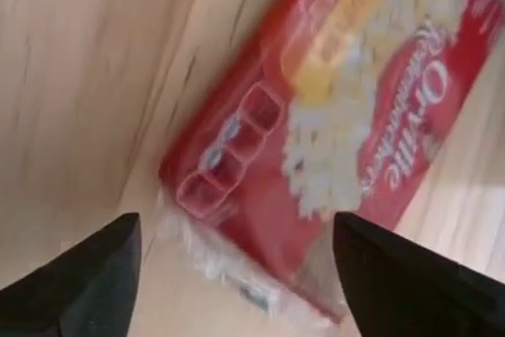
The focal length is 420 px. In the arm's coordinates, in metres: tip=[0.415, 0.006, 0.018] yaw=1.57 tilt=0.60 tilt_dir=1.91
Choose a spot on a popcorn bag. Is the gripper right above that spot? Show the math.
Popcorn bag: at (310, 141)
Going straight down, the gripper lands at: (208, 211)
Gap right in the picture ≈ 0.038 m
Gap up in the picture ≈ 0.018 m
Picture right, in the arm's axes = (cos(yaw), sin(yaw)) = (cos(1.57), sin(1.57)) = (0.001, 1.000)
Picture up, in the arm's axes = (-sin(yaw), cos(yaw)) = (-1.000, 0.001)
Move = gap right * picture right + gap up * picture up = 0.038 * (0.001, 1.000) + 0.018 * (-1.000, 0.001) = (-0.018, 0.038) m
New position = tip + move = (0.415, 0.006) + (-0.018, 0.038) = (0.397, 0.044) m
Distance to move = sqrt((-0.018)^2 + 0.038^2) = 0.042 m
Lined up (within 0.02 m)? 0.042 >= 0.02, so no
